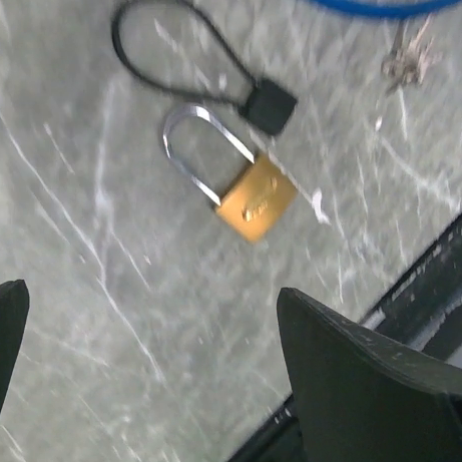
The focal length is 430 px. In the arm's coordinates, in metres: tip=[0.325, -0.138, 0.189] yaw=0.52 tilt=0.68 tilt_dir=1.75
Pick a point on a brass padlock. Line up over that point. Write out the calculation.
Brass padlock: pixel (258, 197)
Going straight down, the gripper lands at: (99, 208)
Error right in the picture ≈ 0.119 m
Error up in the picture ≈ 0.006 m
Picture right, in the arm's axes = (cos(yaw), sin(yaw)) = (cos(0.52), sin(0.52)) = (0.868, 0.497)
Picture up, in the arm's axes = (-sin(yaw), cos(yaw)) = (-0.497, 0.868)
Move = error right · picture right + error up · picture up = 0.119 · (0.868, 0.497) + 0.006 · (-0.497, 0.868) = (0.100, 0.064) m
New position = tip + move = (0.325, -0.138) + (0.100, 0.064) = (0.425, -0.074) m
Length of the move = √(0.100² + 0.064²) = 0.119 m
Lined up before moving (within 0.02 m)? 0.119 ≥ 0.02, so no
